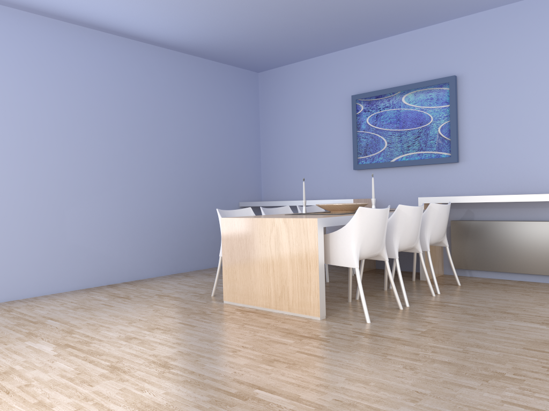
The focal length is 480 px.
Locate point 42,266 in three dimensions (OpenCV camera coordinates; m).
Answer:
(-2.22, 0.58, 4.55)

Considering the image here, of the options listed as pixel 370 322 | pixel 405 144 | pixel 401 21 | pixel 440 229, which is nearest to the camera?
pixel 370 322

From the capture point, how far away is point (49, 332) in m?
3.21

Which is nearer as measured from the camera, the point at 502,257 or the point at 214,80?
the point at 502,257

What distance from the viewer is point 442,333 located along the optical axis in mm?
2930

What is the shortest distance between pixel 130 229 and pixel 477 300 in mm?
3572

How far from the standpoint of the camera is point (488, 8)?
471cm

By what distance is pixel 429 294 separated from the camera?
13.4 ft

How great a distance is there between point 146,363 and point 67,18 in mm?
3681

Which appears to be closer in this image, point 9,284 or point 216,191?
point 9,284

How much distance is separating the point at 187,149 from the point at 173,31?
141 cm

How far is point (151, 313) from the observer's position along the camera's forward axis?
3.69 meters

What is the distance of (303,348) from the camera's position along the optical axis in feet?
8.90

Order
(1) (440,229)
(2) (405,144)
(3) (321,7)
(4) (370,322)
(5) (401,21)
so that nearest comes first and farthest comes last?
(4) (370,322)
(1) (440,229)
(3) (321,7)
(5) (401,21)
(2) (405,144)

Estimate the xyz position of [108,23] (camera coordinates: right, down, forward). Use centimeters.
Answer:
(-169, -185, 483)

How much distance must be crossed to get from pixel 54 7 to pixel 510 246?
487cm

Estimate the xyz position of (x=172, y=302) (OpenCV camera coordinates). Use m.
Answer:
(-0.87, 0.83, 4.07)

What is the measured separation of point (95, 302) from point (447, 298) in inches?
119

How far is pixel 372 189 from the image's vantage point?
13.5ft

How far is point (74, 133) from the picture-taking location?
189 inches

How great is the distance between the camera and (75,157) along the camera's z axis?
4810 millimetres

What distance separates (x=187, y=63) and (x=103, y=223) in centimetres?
226

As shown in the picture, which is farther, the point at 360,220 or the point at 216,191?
the point at 216,191
